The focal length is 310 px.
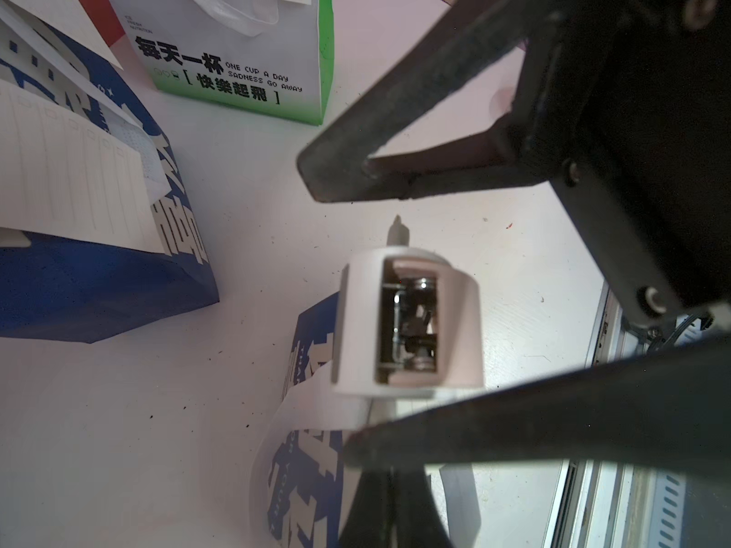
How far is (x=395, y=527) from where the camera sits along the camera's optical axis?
0.064 metres

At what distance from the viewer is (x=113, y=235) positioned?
18.4 cm

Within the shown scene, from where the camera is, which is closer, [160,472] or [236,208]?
[160,472]

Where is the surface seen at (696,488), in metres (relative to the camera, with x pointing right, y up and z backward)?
(0.391, -0.237, -0.335)

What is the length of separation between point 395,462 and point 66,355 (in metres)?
0.380

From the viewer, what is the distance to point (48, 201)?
0.155m

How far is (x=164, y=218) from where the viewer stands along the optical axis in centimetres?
27.1

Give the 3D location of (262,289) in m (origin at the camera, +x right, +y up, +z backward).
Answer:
(-0.112, -0.016, -0.349)

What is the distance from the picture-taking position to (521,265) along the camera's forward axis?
39.1 centimetres

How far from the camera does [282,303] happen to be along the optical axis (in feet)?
1.138

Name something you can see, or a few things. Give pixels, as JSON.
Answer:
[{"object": "white stapler", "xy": [408, 322]}]

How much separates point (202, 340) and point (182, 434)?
8.1 cm

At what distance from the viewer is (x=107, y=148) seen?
0.647 ft

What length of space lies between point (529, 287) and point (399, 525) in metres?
0.385

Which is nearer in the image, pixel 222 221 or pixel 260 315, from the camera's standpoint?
pixel 260 315

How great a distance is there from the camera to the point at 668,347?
0.114 feet

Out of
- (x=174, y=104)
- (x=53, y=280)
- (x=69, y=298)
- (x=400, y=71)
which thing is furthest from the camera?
(x=174, y=104)

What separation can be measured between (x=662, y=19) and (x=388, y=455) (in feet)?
0.327
